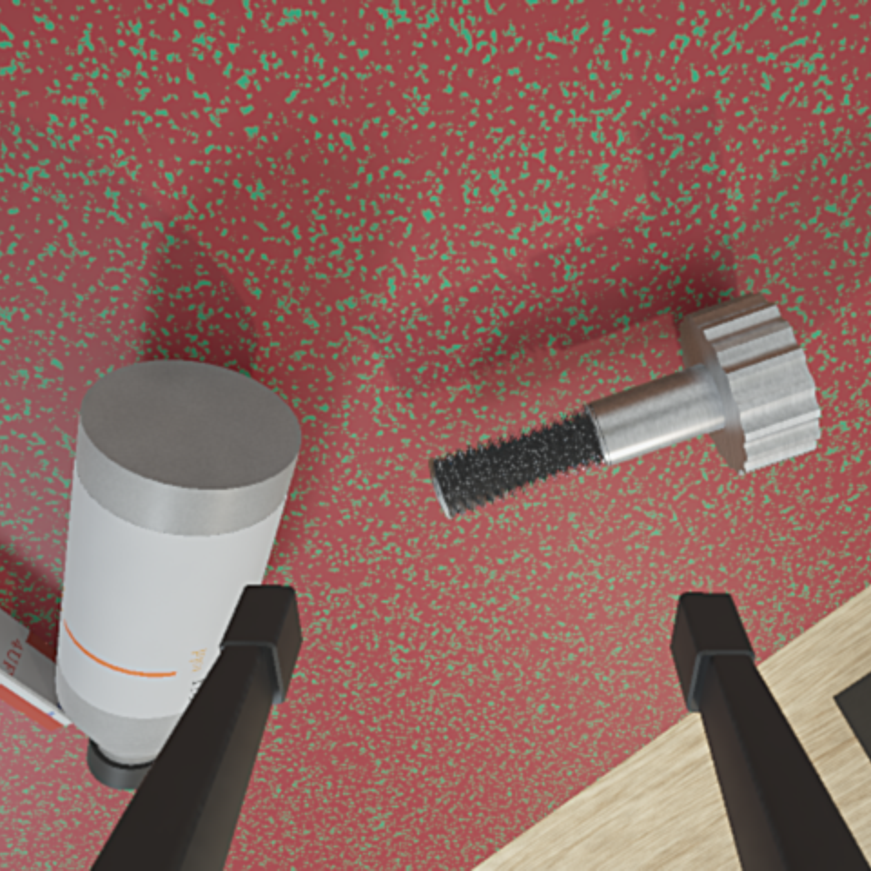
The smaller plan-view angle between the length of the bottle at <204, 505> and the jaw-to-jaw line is 69 degrees.
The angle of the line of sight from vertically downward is 37 degrees.
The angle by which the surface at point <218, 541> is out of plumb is 65 degrees.
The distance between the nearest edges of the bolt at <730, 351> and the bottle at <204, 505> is 3.7 cm.
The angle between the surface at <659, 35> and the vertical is 90 degrees.
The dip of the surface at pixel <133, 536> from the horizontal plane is 18 degrees.
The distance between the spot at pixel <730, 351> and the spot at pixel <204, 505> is 13.5 cm.
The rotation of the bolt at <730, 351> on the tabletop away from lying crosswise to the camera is 20 degrees.
